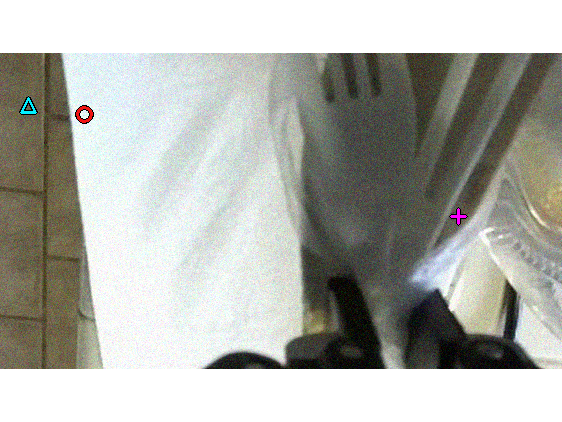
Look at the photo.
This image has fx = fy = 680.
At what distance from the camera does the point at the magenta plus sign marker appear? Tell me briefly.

16.4 centimeters.

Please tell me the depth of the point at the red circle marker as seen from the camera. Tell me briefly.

The camera is 31.2 centimeters from the point at the red circle marker.

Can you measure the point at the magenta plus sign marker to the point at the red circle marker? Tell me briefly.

20.4 centimeters or so.

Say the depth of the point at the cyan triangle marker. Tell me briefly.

The depth is 124.4 centimeters.

